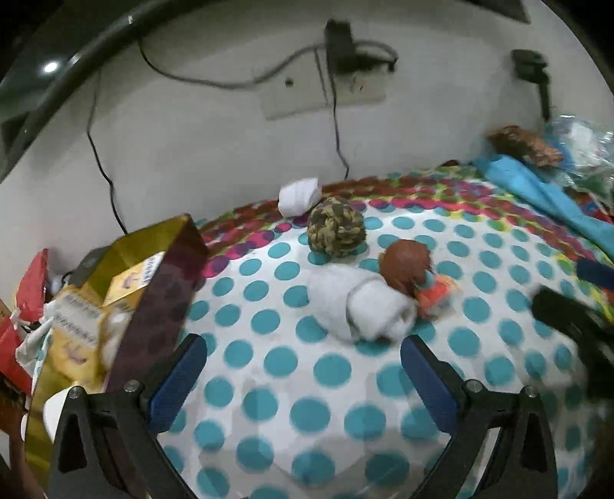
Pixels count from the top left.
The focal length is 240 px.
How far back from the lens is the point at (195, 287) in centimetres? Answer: Close to 22.5 cm.
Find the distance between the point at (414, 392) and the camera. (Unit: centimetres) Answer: I'd say 11.6 cm.
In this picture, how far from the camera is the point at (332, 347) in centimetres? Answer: Estimated at 15.4 cm.
